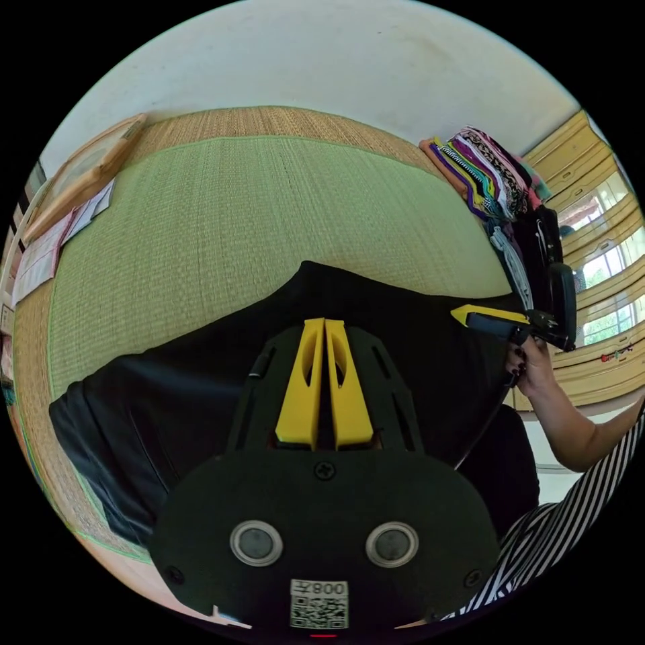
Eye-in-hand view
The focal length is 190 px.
Tell me the distance from the viewpoint to the surface at (x=314, y=241). [meters] A rough figure will do. Just the number.
0.23

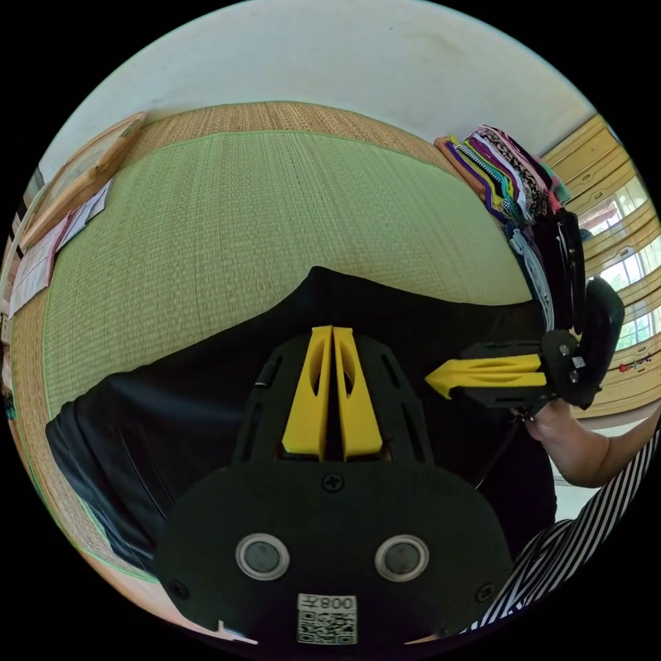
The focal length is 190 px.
Tell me the distance from the viewpoint to the surface at (x=432, y=264). [meters] A rough figure will do. Just the number.
0.27

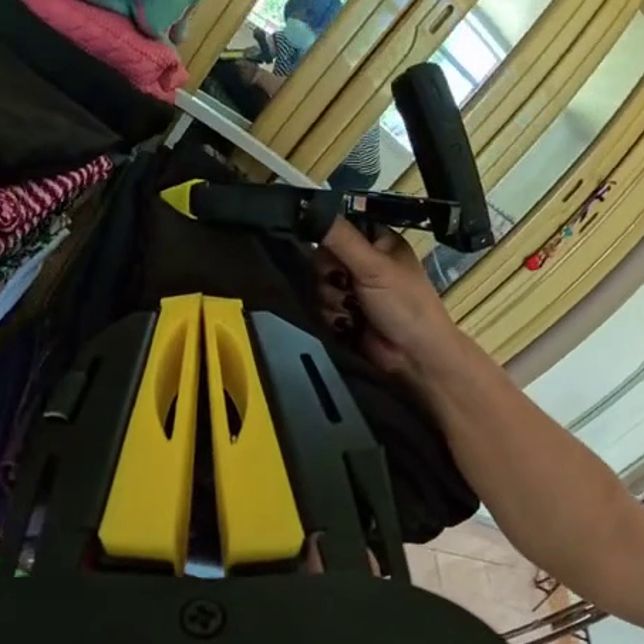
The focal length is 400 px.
Tell me the distance from the viewpoint to the surface at (x=130, y=46). [meters] A rough figure will do. Just the number.
0.30

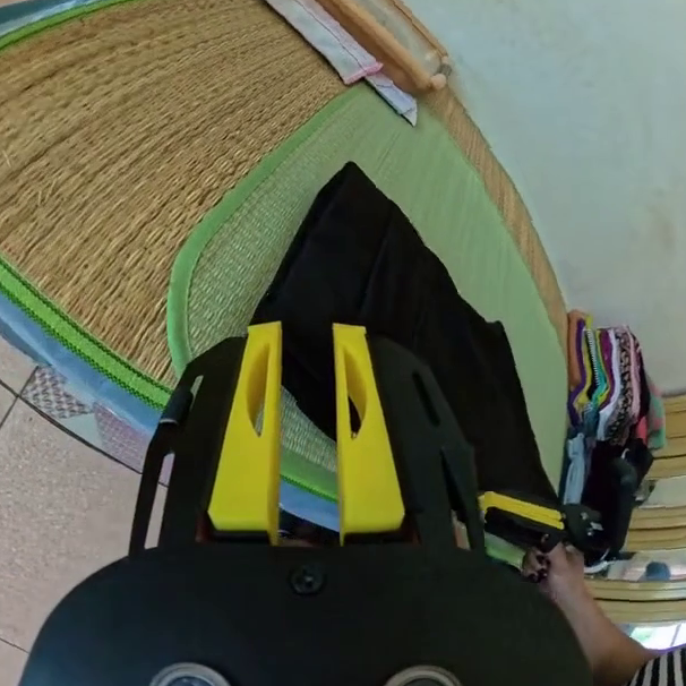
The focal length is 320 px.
Tell me the distance from the viewpoint to the surface at (x=229, y=136). [meters] A rough figure will do. Just the number.
0.22

